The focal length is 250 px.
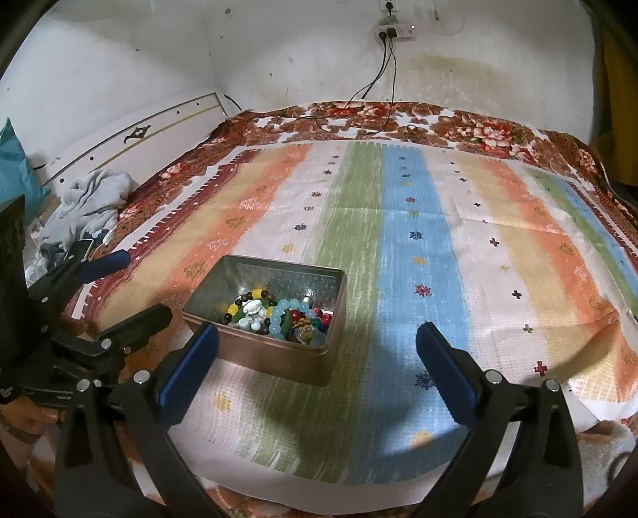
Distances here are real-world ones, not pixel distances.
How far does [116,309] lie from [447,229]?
0.568 meters

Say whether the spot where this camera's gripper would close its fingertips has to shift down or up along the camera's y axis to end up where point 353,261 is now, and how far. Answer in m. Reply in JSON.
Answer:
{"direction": "up", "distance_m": 0.032}

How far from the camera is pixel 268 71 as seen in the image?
0.987 meters

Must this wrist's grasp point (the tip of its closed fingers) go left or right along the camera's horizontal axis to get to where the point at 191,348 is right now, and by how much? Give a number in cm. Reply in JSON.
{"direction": "left", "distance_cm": 5.0}

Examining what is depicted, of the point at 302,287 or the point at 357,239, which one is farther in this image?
the point at 357,239

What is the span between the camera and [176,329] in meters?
0.262

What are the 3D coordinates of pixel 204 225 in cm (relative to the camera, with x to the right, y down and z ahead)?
(-23.0, -6.4, 45.3)

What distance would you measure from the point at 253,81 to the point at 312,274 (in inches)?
51.29

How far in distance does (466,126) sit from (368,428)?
1055 mm

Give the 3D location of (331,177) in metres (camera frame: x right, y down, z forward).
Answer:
(0.028, -0.190, 0.555)

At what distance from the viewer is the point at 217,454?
162 mm

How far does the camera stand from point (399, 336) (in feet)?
0.791

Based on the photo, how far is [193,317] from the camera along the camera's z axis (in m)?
0.199

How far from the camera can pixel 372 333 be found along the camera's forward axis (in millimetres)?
250

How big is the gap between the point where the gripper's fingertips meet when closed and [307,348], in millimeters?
54

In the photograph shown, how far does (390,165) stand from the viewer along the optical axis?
1.902 ft

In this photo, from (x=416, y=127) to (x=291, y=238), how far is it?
0.776 m

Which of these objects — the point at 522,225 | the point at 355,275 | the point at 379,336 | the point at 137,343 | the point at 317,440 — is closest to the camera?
the point at 137,343

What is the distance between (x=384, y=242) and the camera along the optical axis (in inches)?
14.27

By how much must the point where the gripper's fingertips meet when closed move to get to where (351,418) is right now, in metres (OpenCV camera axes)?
(0.028, 0.107, 0.053)

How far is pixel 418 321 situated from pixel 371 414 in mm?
117

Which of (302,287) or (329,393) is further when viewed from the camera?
(302,287)

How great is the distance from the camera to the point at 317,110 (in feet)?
3.353

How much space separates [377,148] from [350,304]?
574 millimetres

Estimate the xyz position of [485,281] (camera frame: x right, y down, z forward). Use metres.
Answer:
(0.229, 0.032, 0.279)

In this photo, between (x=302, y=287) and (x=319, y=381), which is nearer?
(x=319, y=381)

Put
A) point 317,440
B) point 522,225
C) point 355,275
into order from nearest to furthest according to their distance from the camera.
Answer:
point 317,440
point 355,275
point 522,225
